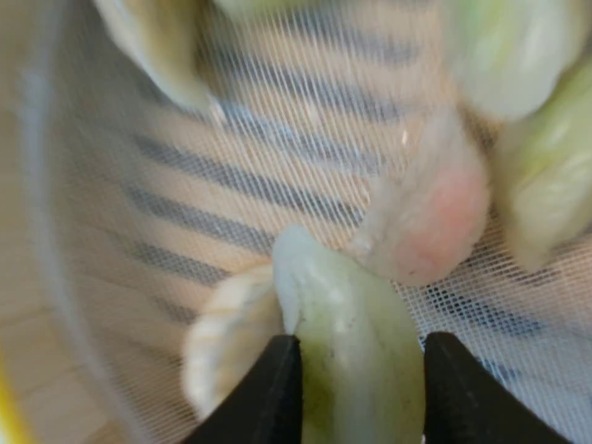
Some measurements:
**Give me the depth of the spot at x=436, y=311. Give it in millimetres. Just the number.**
136

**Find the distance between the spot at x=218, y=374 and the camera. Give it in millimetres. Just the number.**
127

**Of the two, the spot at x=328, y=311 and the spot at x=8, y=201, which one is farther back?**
spot at x=8, y=201

